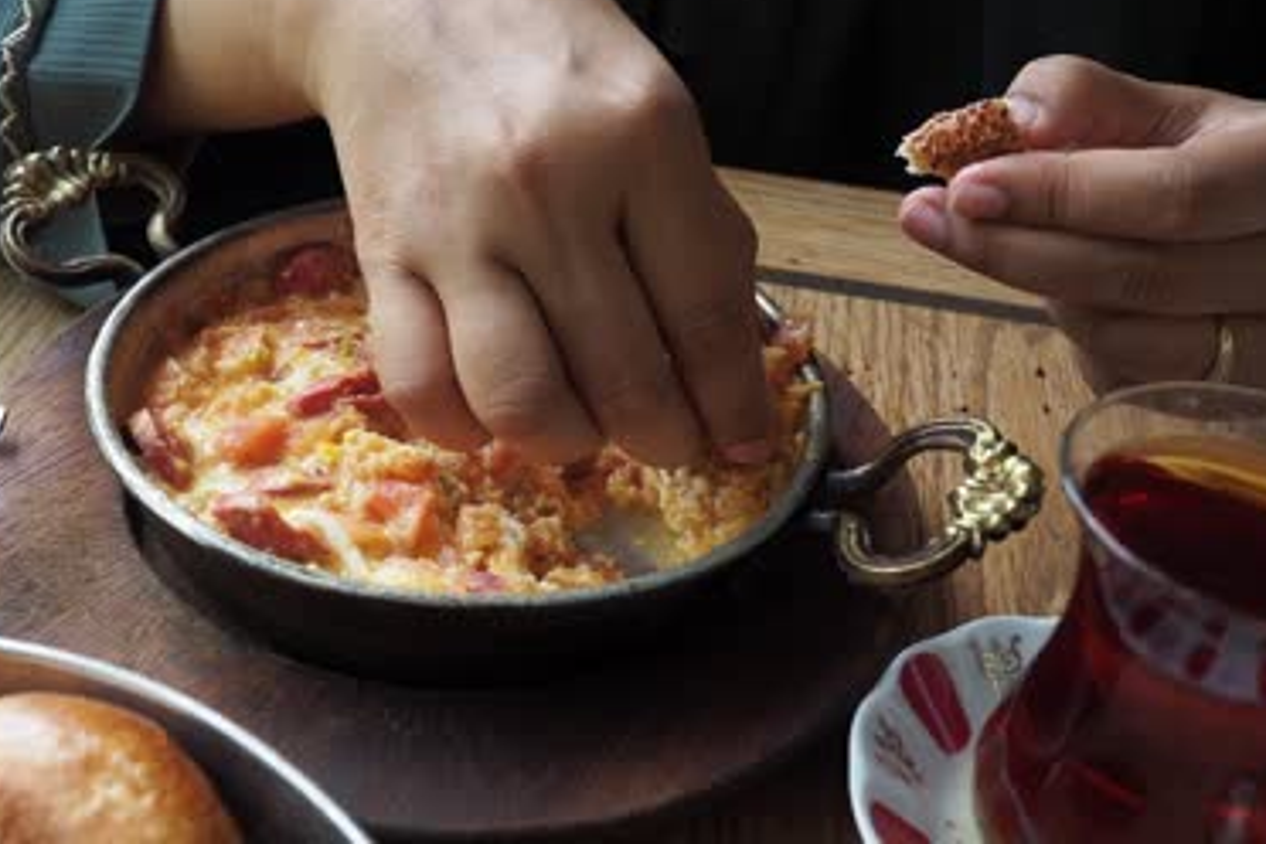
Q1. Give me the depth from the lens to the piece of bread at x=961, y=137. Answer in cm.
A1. Around 57.7 cm.

